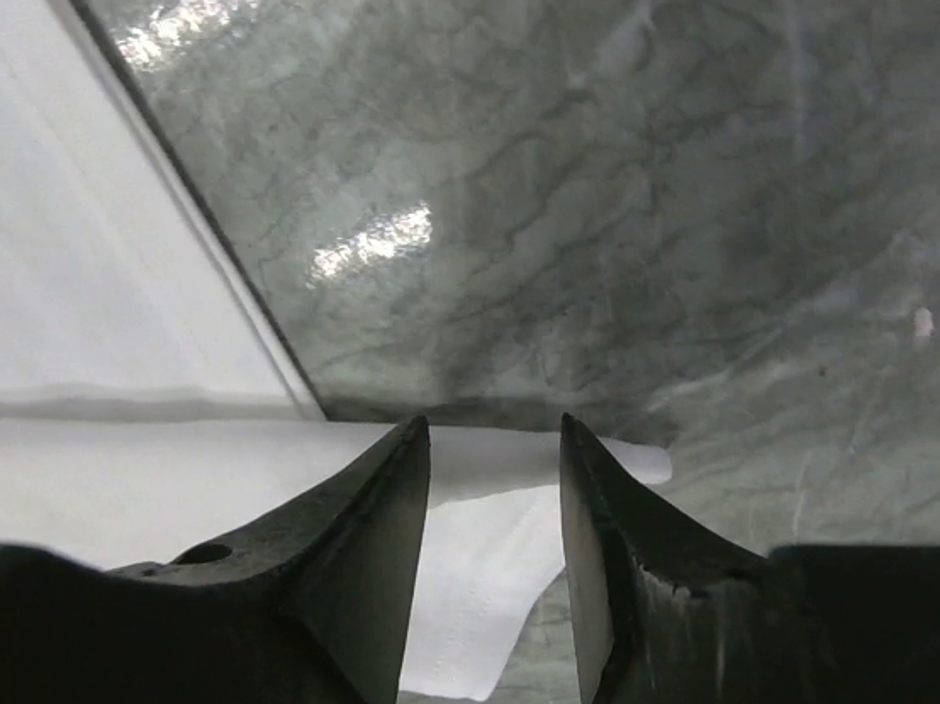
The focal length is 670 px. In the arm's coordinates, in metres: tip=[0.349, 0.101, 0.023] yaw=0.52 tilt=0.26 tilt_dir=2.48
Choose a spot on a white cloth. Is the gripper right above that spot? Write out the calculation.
White cloth: pixel (116, 335)
Where the gripper would land: (498, 402)
Offset right in the picture ≈ -0.091 m
Offset up in the picture ≈ 0.015 m
Picture right, in the arm's axes = (cos(yaw), sin(yaw)) = (cos(0.52), sin(0.52)) = (0.868, 0.497)
Picture up, in the arm's axes = (-sin(yaw), cos(yaw)) = (-0.497, 0.868)
Move = offset right × picture right + offset up × picture up = -0.091 × (0.868, 0.497) + 0.015 × (-0.497, 0.868) = (-0.086, -0.032) m
Target = tip + move = (0.349, 0.101) + (-0.086, -0.032) = (0.263, 0.069) m
Distance to move = √((-0.086)² + (-0.032)²) = 0.092 m
Lined up (within 0.02 m)? 0.092 ≥ 0.02, so no
